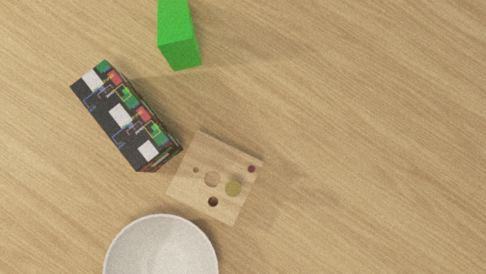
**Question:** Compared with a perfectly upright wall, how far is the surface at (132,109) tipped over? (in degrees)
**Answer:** about 90 deg

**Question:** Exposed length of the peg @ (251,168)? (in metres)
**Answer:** about 0.014 meters

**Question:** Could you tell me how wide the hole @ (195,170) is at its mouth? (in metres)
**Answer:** about 0.008 meters

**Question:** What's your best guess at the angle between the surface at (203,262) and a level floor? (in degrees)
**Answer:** about 39 deg

